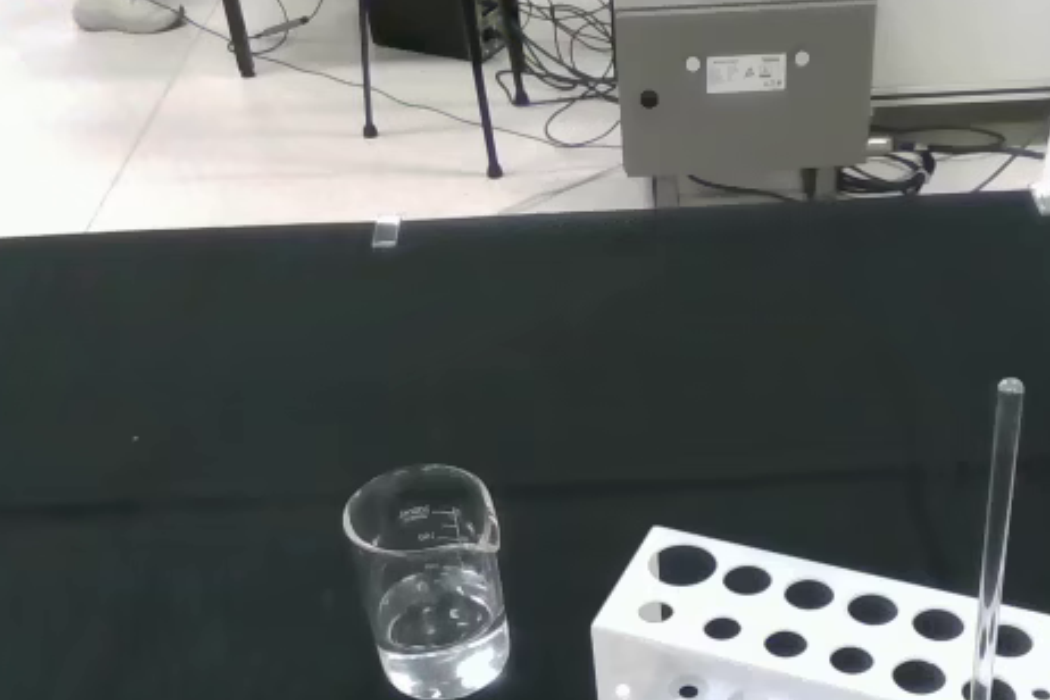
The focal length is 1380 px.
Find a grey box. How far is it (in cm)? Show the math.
Position in the image: (748, 82)
Edge pixels: (621, 82), (869, 82)
Span in the image = 869 - 621 = 248 px
Real span: about 44.8 cm
Depth = focal length * real span / span in the image = 1380 * 44.8 / 248 = 249.3 cm
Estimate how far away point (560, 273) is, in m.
0.996
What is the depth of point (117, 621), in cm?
73.0
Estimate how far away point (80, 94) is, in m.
3.121
